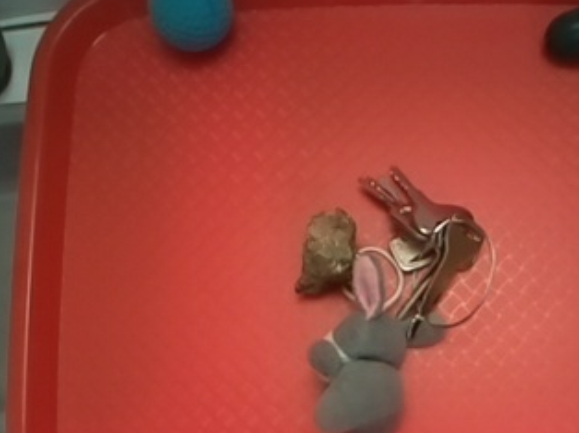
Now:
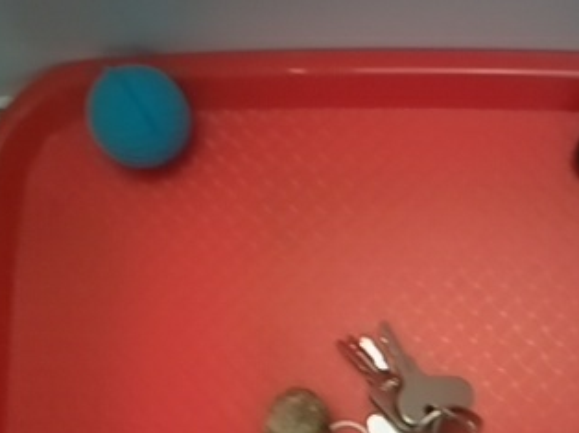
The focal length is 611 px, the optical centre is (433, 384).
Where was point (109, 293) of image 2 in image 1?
[157, 157]
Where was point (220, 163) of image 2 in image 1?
[251, 50]
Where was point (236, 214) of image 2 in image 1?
[267, 89]
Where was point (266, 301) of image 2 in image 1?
[295, 156]
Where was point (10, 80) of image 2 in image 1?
out of view
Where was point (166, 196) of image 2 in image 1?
[205, 77]
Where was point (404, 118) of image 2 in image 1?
[403, 11]
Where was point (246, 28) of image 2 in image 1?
out of view
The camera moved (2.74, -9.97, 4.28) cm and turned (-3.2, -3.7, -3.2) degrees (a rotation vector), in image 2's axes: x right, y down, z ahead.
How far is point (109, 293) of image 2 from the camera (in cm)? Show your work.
Same point in image 1: (157, 157)
Lens distortion: too large to triangulate
Depth by eye: about 26.0 cm
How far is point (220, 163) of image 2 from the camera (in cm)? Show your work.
Same point in image 1: (251, 50)
Lens distortion: too large to triangulate
Depth by eye: about 26.0 cm
